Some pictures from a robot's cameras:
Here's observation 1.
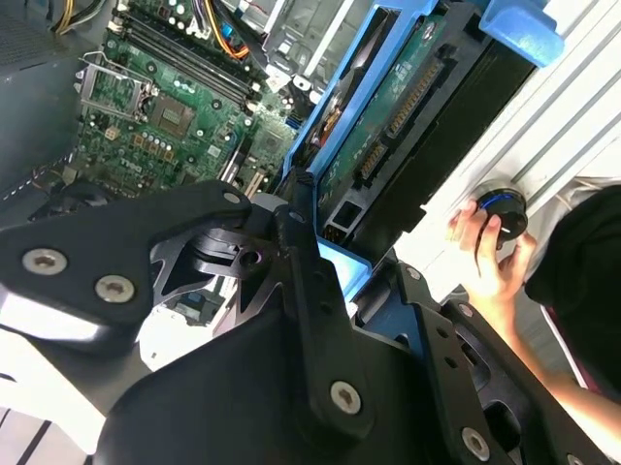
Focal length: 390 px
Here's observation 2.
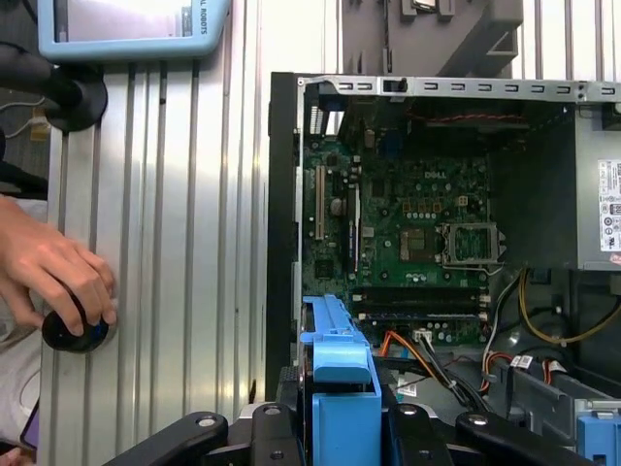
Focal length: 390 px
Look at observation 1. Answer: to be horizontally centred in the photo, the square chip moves right.
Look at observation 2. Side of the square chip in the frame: right.
